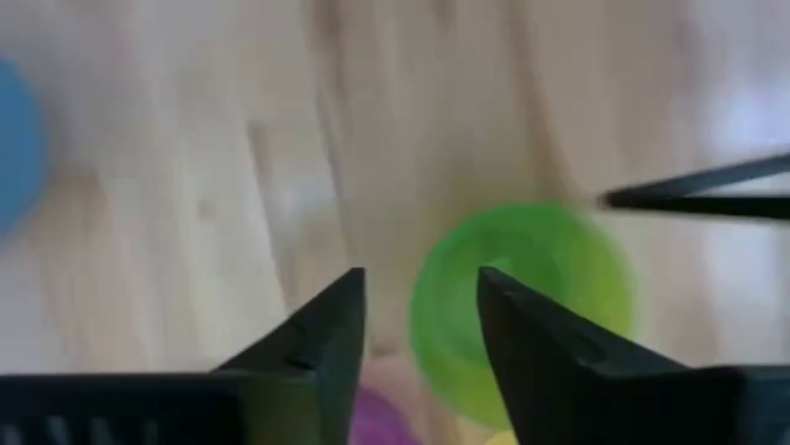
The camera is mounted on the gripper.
> In this picture, how far from the camera is the green bowl at pixel x=543, y=256? Answer in a sentence.
The estimated depth of the green bowl at pixel x=543, y=256 from the camera is 9.8 inches.
> left or right for the green bowl at pixel x=543, y=256
Answer in a sentence.
The lateral correction needed for the green bowl at pixel x=543, y=256 is to the right.
